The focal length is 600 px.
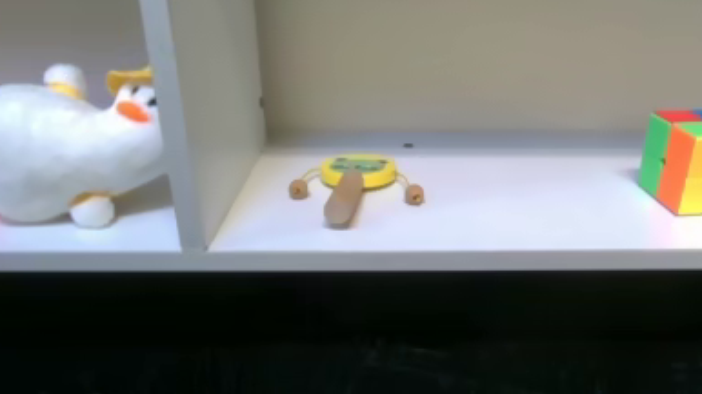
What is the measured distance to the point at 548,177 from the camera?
0.397m

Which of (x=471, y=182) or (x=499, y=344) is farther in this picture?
(x=471, y=182)

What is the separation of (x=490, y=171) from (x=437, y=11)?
0.439 feet

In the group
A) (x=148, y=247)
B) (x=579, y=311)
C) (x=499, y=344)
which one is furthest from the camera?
(x=579, y=311)

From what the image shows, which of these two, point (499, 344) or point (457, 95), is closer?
point (499, 344)

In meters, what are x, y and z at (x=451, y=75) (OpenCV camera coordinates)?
(0.081, -0.096, 0.473)

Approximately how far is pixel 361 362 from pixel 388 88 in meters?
0.224

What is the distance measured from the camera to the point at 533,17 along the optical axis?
0.452 metres

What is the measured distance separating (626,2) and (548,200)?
19.2 cm

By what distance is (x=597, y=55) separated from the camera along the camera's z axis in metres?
0.460

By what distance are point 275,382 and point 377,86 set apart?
24.5 cm

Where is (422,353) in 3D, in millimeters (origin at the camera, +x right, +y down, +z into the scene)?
(45, 98, 364)

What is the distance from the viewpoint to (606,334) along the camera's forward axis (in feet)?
1.209

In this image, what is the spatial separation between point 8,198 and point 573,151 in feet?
1.210

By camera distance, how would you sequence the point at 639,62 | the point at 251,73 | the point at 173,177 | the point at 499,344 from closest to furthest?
the point at 173,177, the point at 499,344, the point at 251,73, the point at 639,62

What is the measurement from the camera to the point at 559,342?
36.4 cm

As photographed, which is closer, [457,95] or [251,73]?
[251,73]

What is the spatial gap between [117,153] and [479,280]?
258mm

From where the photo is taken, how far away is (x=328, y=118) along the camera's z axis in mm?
493

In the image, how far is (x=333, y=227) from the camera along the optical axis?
33.9 cm

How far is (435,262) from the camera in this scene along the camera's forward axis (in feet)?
1.023

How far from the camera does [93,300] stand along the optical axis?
44.2 centimetres

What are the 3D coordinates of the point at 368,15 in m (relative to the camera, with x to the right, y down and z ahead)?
(0.015, -0.137, 0.458)
